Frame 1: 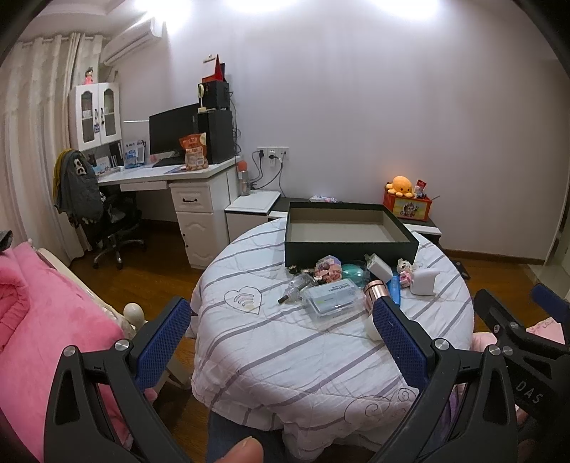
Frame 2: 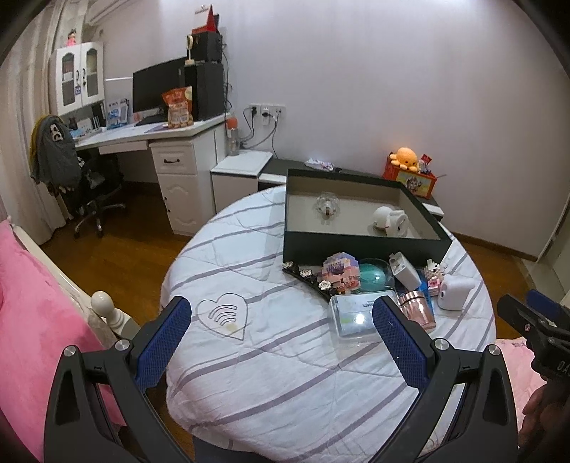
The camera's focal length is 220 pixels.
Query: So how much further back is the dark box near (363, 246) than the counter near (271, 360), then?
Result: 3.3 inches
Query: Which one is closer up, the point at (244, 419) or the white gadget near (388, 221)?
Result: the point at (244, 419)
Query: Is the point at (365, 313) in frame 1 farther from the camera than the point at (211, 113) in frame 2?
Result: no
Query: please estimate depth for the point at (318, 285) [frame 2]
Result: 10.8 inches
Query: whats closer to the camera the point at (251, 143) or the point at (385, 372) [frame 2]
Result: the point at (385, 372)
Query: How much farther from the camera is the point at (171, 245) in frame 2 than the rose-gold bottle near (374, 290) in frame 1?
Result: 39.8 inches
